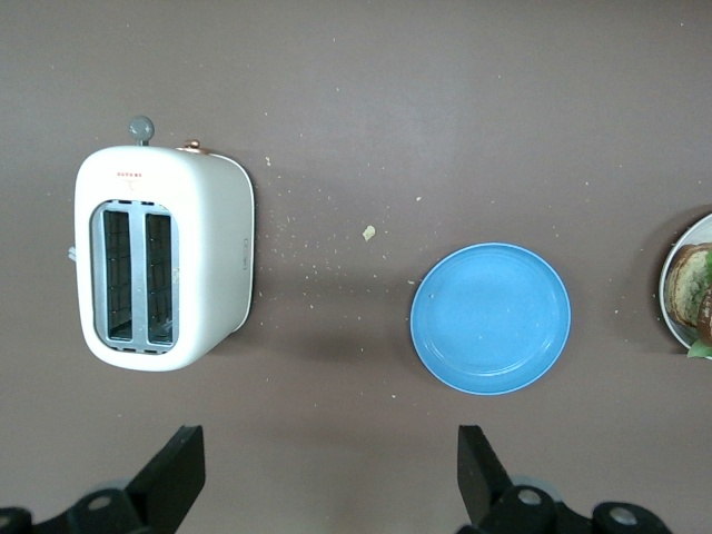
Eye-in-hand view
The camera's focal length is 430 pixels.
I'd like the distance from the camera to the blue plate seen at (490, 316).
21.9 inches
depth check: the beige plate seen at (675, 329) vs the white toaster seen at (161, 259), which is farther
The beige plate
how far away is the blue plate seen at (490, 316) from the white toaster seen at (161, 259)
15.5 inches
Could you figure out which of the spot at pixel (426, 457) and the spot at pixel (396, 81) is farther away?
The spot at pixel (426, 457)
